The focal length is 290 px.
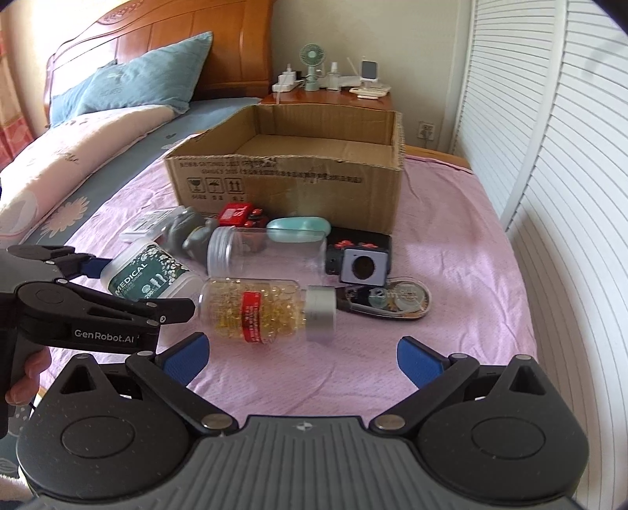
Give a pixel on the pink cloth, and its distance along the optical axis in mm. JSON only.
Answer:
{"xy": [451, 258], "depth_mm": 269}

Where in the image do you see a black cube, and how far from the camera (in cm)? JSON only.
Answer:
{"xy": [361, 260], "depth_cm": 21.1}

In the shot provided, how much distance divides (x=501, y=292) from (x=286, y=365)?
206mm

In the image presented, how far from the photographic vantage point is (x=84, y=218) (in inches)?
19.36

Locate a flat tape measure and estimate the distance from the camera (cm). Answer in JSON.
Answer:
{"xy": [392, 300], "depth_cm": 22.8}

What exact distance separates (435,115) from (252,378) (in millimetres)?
1396

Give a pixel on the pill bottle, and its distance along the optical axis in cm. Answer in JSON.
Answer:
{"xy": [267, 311], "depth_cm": 18.5}

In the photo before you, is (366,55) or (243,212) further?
(366,55)

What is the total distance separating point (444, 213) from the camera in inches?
12.77

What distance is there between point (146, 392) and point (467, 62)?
1.413 m

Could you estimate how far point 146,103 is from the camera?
33.96 inches

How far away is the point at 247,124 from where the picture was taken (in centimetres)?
44.2

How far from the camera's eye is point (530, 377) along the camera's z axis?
0.066m

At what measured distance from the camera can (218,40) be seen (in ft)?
2.990

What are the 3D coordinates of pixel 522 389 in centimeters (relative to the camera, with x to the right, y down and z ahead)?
(7.0, 3.8, 6.8)

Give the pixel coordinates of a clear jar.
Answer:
[271, 251]

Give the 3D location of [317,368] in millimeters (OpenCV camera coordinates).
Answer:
(10, 69, 197)

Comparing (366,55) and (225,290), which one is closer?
(225,290)

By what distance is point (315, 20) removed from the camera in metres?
0.927

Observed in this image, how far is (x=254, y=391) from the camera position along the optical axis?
0.607 feet

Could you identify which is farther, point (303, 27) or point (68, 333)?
point (303, 27)

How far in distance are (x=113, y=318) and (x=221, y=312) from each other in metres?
0.076
